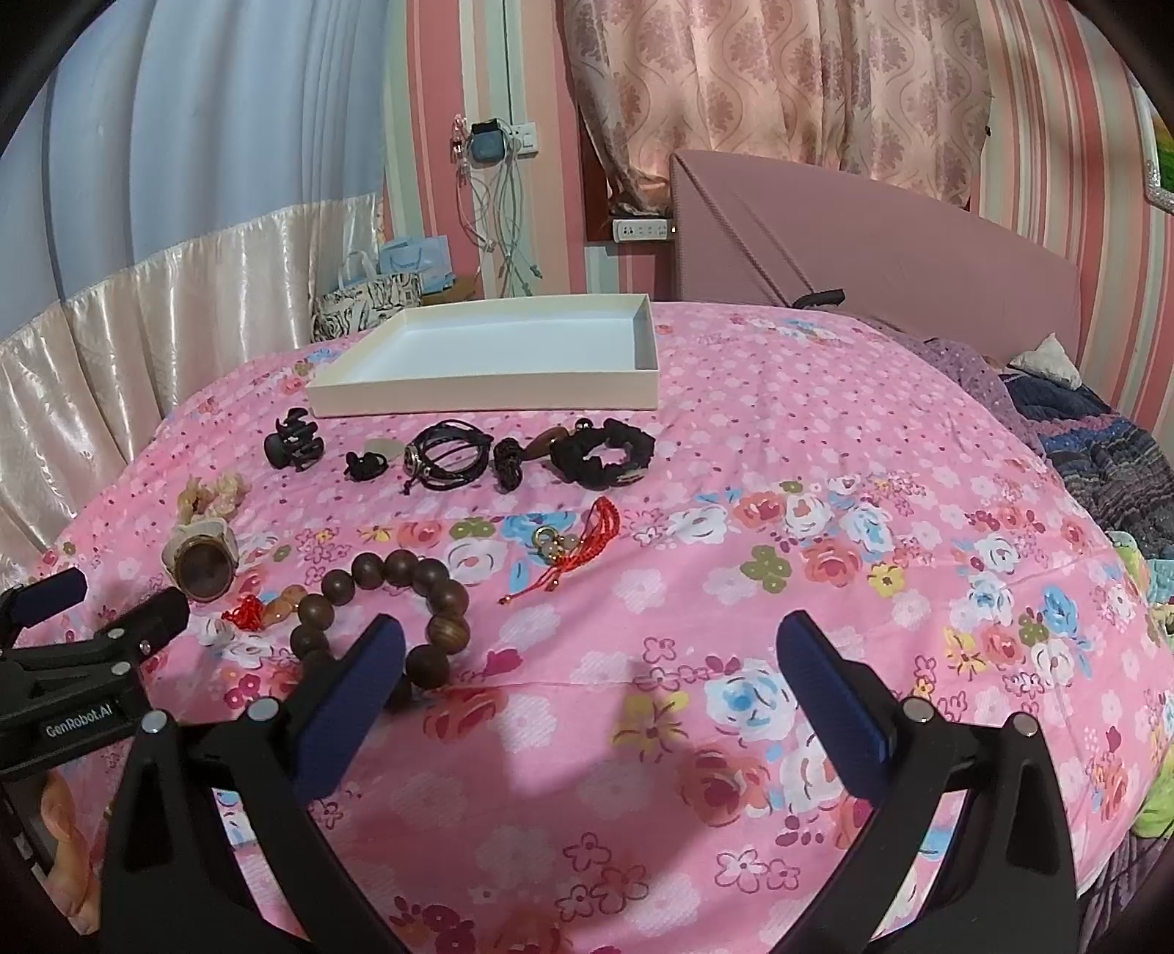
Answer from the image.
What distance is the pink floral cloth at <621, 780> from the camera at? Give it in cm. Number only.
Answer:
13.7
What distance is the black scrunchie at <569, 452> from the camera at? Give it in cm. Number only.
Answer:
28.4
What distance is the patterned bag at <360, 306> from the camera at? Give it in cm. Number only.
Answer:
75.7
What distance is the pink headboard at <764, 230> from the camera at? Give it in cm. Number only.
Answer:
96.3
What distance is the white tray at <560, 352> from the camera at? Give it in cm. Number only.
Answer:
45.5
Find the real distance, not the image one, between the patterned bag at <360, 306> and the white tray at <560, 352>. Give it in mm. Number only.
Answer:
554
